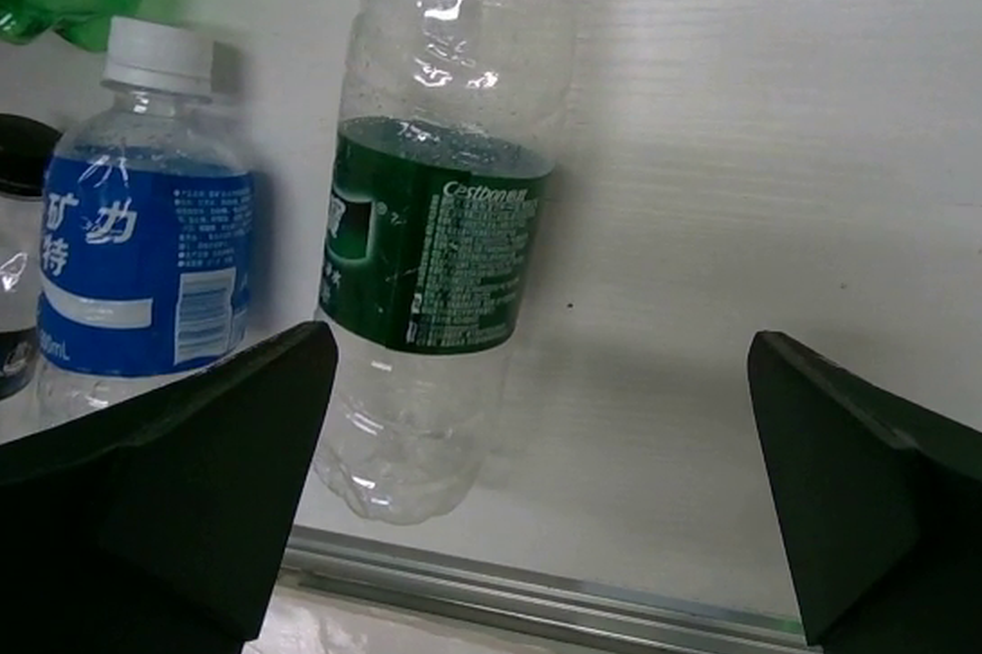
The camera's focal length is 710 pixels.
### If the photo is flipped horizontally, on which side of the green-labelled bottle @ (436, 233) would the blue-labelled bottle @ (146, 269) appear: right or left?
right

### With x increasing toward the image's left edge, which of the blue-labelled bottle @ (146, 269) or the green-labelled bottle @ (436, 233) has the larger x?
the blue-labelled bottle

